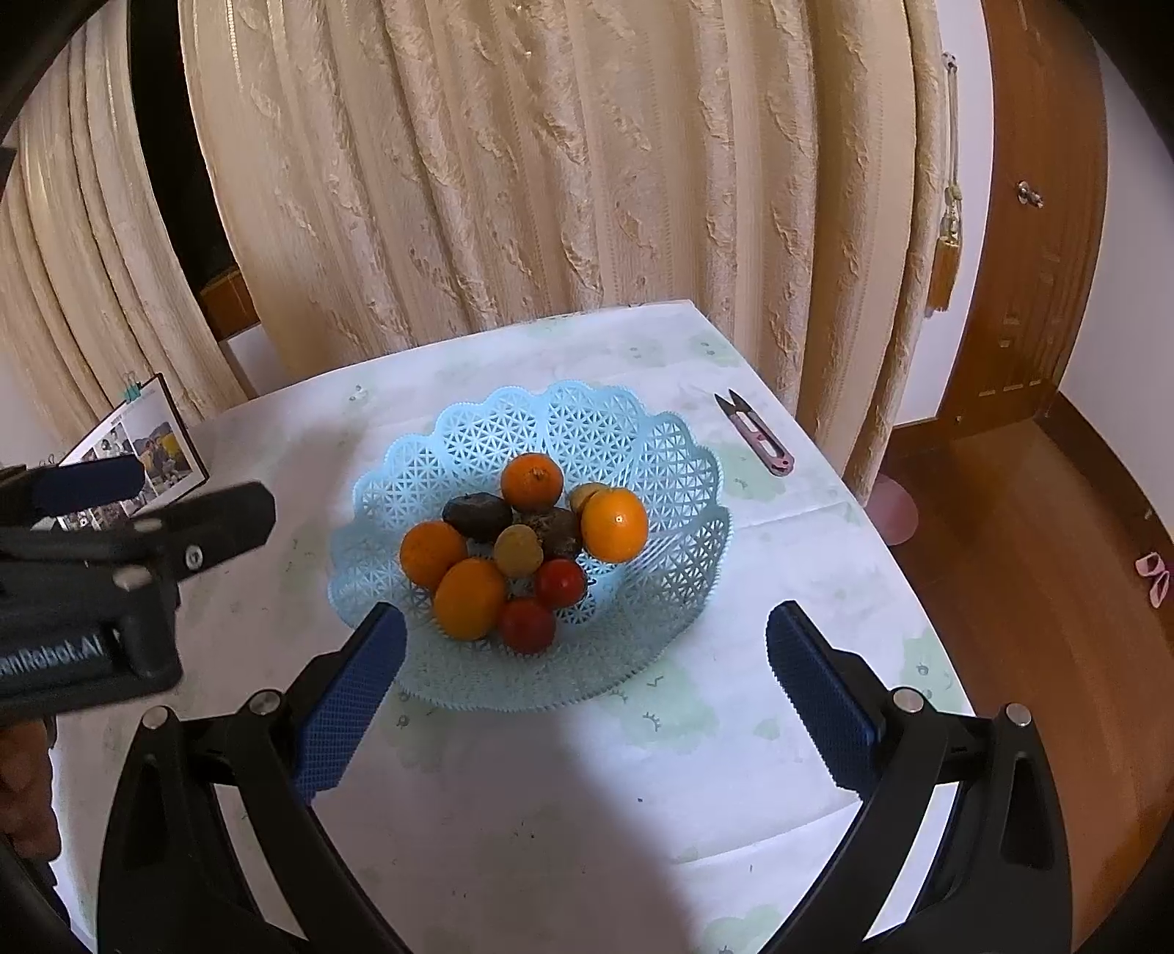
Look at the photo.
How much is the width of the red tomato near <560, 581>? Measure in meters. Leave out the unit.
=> 0.027
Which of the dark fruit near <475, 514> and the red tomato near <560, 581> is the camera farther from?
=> dark fruit
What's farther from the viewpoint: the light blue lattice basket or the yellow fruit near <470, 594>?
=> light blue lattice basket
